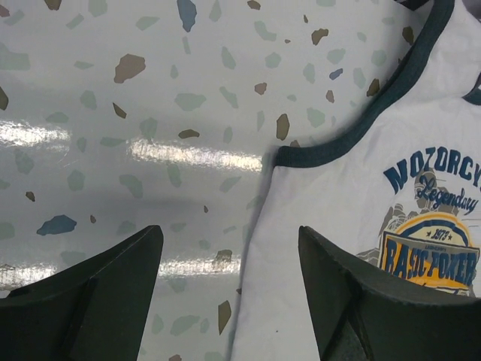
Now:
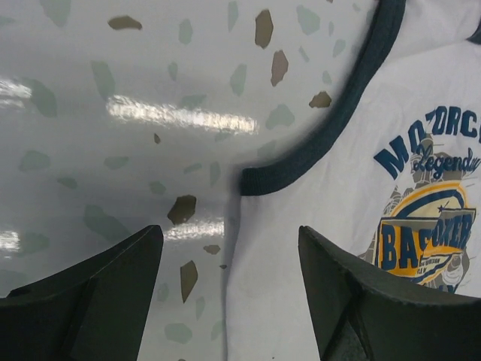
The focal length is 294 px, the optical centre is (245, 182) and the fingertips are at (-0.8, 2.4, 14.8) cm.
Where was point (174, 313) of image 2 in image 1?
[212, 343]
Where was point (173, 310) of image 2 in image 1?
[211, 341]
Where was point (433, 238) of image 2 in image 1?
[439, 269]
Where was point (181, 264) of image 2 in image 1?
[219, 303]
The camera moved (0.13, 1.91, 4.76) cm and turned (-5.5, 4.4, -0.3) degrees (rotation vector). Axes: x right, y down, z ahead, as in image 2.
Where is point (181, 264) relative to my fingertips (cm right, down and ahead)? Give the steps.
Match in image 1: (219, 303)
Lens distortion: small
With the camera's turn undone = (219, 303) rotated by (5.5, -4.4, 0.3) degrees = (197, 272)
Disparity in x = 197 - 181 = 16 px
Pixels from centre = 197 - 245 = -48 px
Depth = (focal length × move right - pixels from centre × move ahead) / disparity = (294 × 0.13 - (-48) × 4.76) / 16 = (38.22 - (-228.48)) / 16 = 266.7 / 16 = 16.7 cm
Right of the camera = (x - centre x) × depth / focal length = (181 - 245) × 16.7 / 294 = -3.6 cm
Down from the camera = (y - centre y) × depth / focal length = (264 - 182) × 16.7 / 294 = 4.7 cm
Offset = (right, down, depth) - fingertips = (-3.6, 4.7, 16.7) - (-0.8, 2.4, 14.8) = (-2.8, 2.3, 1.9) cm
Between the fingers? no
